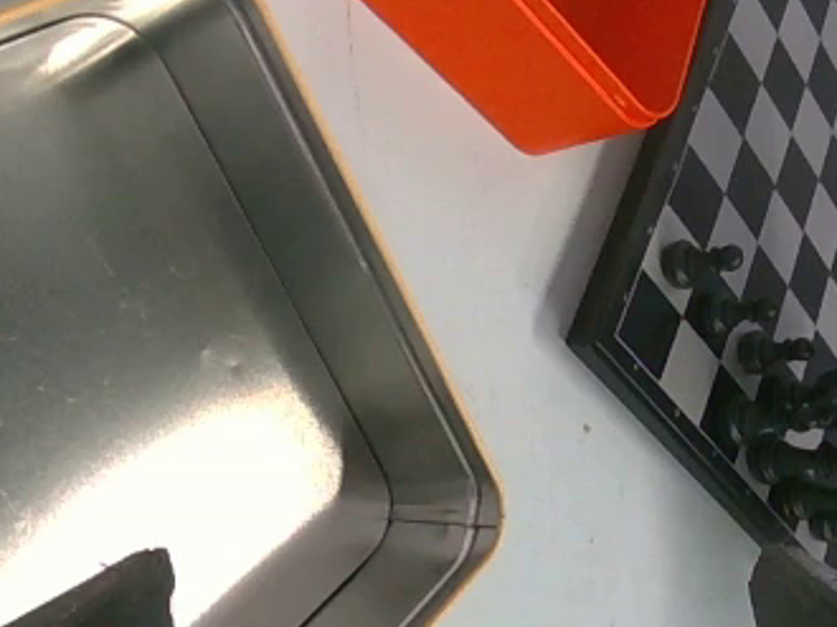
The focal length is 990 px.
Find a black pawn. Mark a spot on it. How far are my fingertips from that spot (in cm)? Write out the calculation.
Where the fingertips would meet: pixel (460, 544), depth ≈ 14.9 cm
Black pawn: pixel (686, 265), depth ≈ 41.8 cm
Ahead = object depth − fingertip depth = 41.8 − 14.9 = 26.9 cm
Right of the fingertips ≈ 9.2 cm
Down from the fingertips ≈ -8.6 cm
Straight-line distance = √(ahead² + right² + down²) = √(26.9² + 9.2² + (-8.6)²) = 29.7 cm
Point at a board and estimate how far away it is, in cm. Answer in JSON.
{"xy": [787, 158], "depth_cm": 50.5}
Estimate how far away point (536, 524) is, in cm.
39.5
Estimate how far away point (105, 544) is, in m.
0.264
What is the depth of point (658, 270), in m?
0.421
